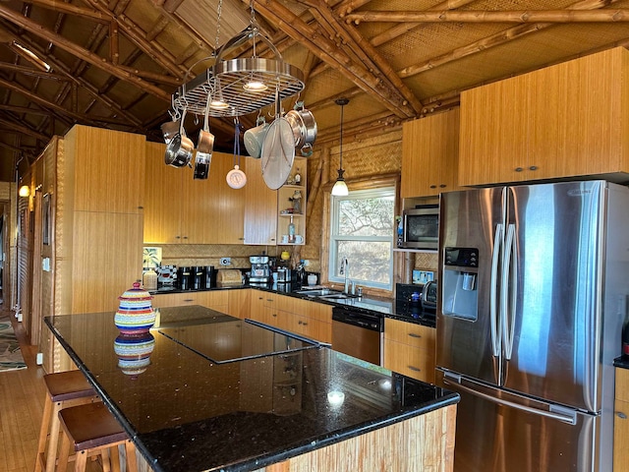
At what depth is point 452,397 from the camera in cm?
158

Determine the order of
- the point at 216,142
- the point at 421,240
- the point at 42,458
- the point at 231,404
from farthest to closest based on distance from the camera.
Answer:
1. the point at 216,142
2. the point at 421,240
3. the point at 42,458
4. the point at 231,404

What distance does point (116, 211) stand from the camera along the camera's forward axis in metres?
4.10

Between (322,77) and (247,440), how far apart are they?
381 centimetres

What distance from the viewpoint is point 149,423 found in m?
1.25

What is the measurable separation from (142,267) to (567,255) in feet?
12.6

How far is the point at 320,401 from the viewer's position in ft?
4.75

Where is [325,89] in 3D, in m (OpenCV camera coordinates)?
(0.12, -1.49, 4.48)

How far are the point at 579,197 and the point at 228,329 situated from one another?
79.6 inches

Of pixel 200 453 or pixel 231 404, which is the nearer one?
pixel 200 453

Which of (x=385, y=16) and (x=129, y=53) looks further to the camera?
(x=129, y=53)

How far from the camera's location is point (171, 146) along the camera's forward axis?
224 centimetres

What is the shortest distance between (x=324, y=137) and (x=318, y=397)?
410 cm

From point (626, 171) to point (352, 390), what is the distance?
1.86 meters

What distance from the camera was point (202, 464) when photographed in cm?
103

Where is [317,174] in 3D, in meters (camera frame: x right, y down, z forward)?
(0.04, -0.75, 5.35)

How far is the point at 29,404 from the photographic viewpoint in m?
3.95

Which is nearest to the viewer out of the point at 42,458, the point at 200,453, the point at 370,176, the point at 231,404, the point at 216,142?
the point at 200,453

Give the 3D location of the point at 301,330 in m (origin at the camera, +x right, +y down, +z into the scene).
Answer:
(-0.13, 0.94, 4.33)

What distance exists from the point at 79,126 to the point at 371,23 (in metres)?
2.67

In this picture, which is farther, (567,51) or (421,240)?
(421,240)

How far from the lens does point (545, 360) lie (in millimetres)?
2309

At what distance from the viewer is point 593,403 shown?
216 cm
